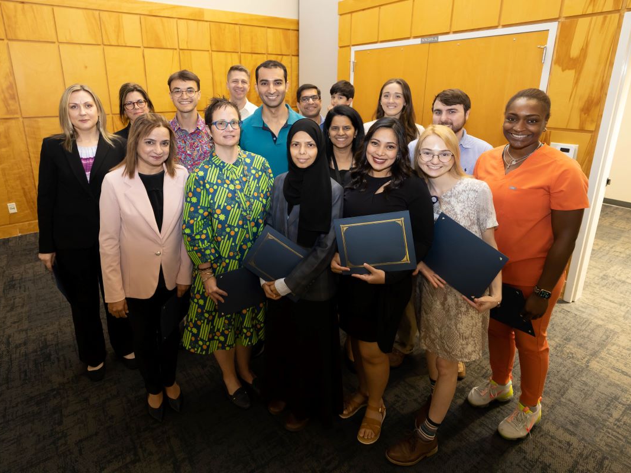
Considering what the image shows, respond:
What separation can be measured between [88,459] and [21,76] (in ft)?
15.8

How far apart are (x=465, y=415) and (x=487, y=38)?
3498 millimetres

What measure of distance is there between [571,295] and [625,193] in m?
4.27

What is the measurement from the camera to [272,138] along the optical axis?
2.78 m

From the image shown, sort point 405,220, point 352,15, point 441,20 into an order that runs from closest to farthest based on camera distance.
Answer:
point 405,220
point 441,20
point 352,15

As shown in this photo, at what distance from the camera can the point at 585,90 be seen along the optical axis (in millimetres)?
3188

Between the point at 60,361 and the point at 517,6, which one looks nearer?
the point at 60,361

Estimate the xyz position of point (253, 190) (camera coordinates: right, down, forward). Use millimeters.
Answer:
(-316, -235, 1962)

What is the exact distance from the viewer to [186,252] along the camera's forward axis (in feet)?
6.73

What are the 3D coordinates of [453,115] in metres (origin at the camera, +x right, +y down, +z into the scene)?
(0.92, -0.80, 2.56)

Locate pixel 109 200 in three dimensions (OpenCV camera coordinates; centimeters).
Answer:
(-102, -18, 188)

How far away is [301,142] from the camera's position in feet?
5.55

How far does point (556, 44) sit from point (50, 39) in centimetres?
565

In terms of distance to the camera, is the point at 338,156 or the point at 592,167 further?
the point at 592,167

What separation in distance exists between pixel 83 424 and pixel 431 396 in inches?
78.6

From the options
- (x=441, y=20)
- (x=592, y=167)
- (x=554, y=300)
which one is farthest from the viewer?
(x=441, y=20)

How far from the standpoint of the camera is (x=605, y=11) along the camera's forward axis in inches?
118

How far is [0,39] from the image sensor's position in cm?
450

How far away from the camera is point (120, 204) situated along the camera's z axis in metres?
1.88

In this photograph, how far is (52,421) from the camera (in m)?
2.24

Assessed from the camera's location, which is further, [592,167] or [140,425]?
[592,167]

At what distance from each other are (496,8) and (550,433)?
3645 mm

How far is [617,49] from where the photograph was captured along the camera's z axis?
2.99 meters
